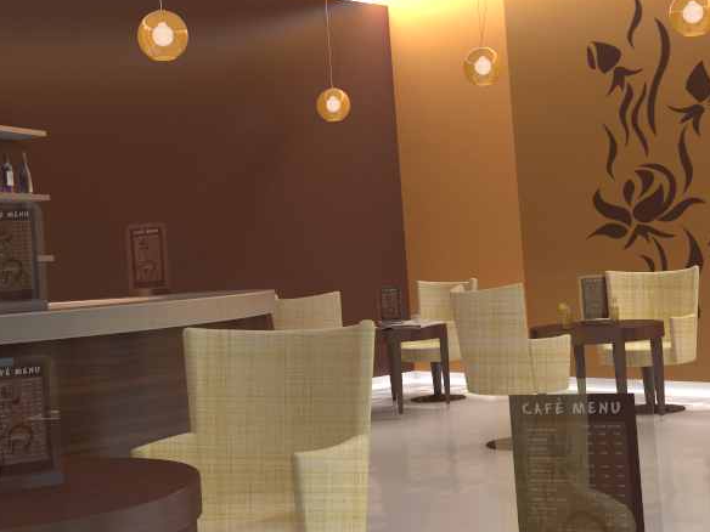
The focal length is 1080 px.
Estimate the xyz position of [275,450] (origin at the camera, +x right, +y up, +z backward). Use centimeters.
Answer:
(-26, -61, -358)

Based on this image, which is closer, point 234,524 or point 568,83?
point 234,524

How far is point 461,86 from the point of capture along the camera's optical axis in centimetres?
1015

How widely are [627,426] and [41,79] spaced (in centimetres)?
711

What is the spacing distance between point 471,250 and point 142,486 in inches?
304

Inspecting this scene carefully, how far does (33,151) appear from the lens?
25.2 feet

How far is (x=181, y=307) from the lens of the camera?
419cm

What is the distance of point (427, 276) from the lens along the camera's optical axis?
34.9ft

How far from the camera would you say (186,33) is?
20.8 ft

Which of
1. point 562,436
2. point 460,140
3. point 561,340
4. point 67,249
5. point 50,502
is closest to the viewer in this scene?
point 562,436

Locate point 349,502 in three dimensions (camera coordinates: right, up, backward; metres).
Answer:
(-0.02, -0.68, -3.11)

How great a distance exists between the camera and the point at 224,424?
141 inches

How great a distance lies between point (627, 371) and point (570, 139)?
2.01 metres

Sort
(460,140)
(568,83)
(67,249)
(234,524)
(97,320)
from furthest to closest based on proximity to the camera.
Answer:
(460,140)
(568,83)
(67,249)
(97,320)
(234,524)

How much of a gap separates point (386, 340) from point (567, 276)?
2006 mm

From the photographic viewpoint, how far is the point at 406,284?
35.5 feet

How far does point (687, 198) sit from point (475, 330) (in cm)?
278

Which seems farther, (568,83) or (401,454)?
(568,83)

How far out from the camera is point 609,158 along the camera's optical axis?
29.3ft

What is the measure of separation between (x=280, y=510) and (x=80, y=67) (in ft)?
18.7

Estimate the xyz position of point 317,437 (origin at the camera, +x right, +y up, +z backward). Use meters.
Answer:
(-0.12, -0.56, -3.52)

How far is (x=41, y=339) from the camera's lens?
3805mm

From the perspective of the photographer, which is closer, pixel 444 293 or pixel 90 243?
pixel 90 243
